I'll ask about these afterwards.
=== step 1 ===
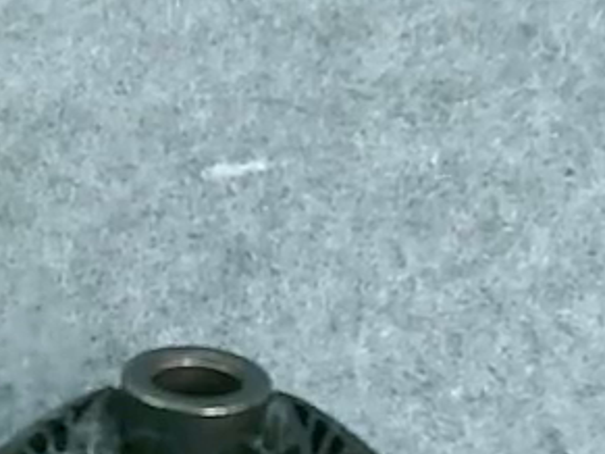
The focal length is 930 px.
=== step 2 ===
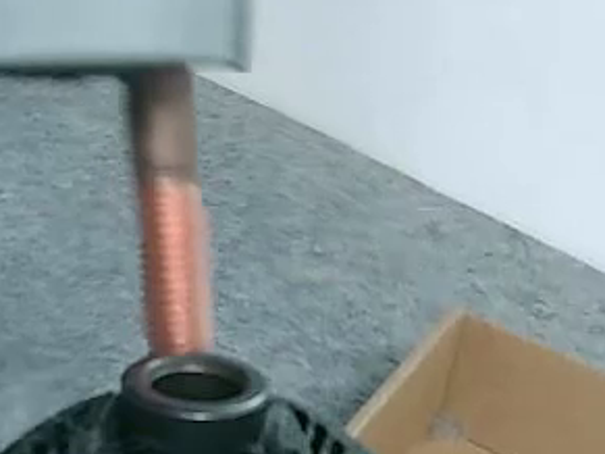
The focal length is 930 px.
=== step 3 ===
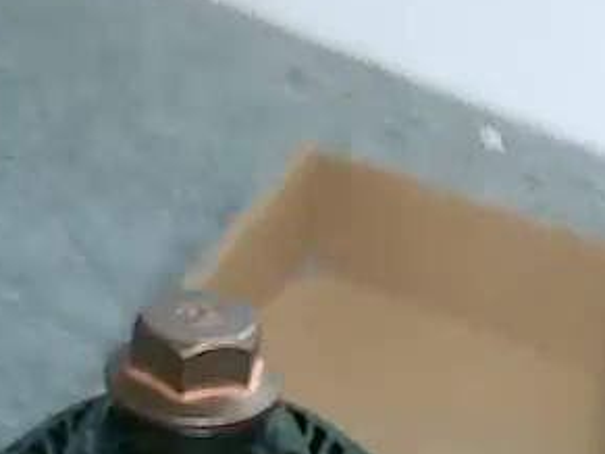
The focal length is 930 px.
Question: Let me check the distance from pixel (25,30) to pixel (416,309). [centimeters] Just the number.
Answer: 26.6

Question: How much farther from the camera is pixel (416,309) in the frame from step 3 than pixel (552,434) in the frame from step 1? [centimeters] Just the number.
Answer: 16.7

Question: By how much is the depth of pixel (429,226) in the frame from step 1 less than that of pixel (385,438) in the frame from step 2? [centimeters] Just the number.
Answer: 11.6

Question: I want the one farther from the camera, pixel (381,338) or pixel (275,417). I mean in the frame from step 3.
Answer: pixel (381,338)

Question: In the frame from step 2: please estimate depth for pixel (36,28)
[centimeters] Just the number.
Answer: 9.2

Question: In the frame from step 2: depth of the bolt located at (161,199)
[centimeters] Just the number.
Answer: 14.0

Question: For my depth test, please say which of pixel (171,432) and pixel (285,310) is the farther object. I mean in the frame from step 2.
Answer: pixel (285,310)

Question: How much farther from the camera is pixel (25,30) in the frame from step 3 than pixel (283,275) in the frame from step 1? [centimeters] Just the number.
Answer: 29.8

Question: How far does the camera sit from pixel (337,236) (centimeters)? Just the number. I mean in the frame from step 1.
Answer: 18.3

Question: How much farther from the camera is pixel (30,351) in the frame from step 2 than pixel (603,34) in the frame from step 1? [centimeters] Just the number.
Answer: 15.9

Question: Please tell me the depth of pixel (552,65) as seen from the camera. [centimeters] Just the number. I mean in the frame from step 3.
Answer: 46.7

